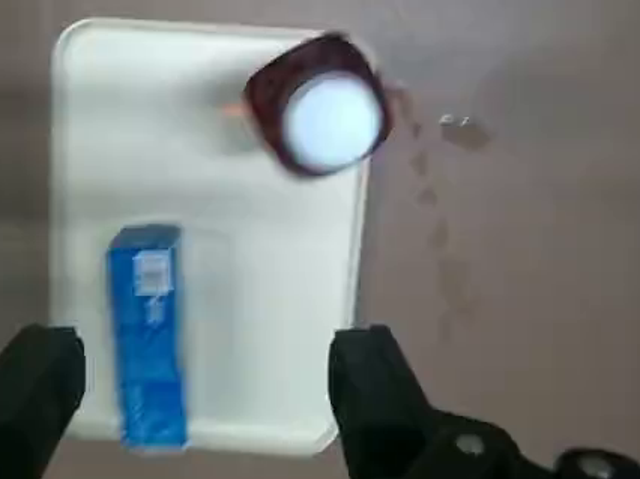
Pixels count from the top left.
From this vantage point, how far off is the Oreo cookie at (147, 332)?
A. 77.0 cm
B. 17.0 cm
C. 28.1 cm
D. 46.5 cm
D
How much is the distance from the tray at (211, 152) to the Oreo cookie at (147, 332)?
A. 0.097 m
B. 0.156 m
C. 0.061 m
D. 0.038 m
B
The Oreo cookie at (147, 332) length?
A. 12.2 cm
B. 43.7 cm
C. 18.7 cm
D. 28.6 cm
C
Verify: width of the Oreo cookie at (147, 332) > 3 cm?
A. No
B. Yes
B
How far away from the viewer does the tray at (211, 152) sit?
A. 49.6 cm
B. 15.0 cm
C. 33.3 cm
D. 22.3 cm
A
